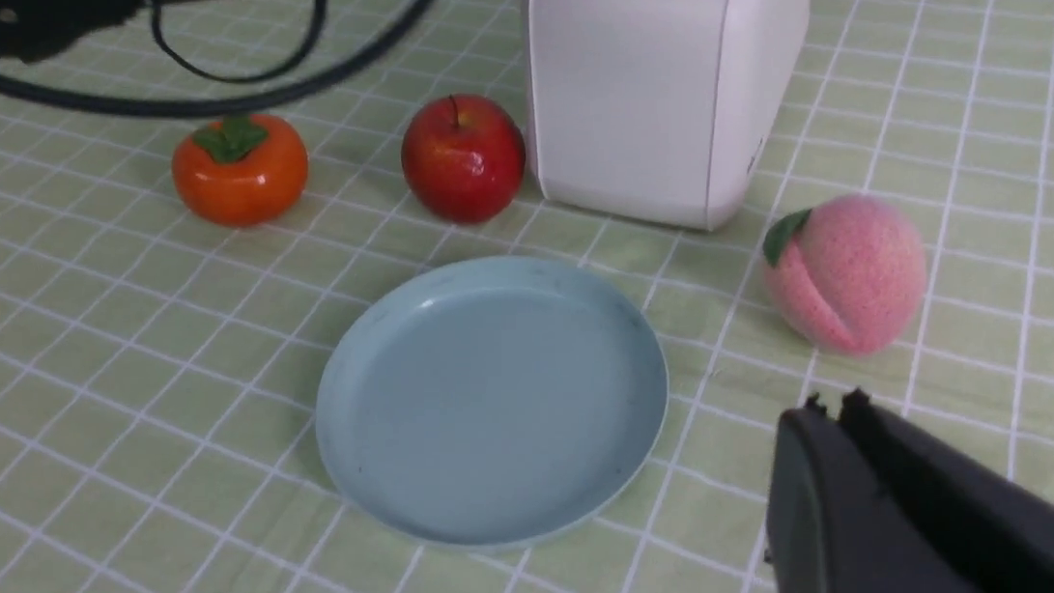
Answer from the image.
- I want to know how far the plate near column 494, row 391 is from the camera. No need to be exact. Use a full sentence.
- The plate near column 494, row 391 sits 19 in from the camera.
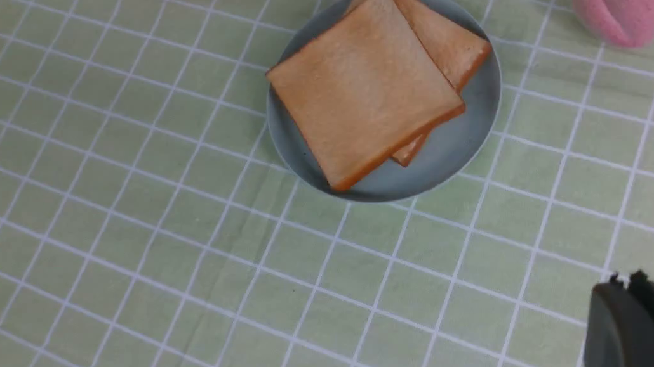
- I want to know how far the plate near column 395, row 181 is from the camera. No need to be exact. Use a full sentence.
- The plate near column 395, row 181 sits 17 in from the camera.
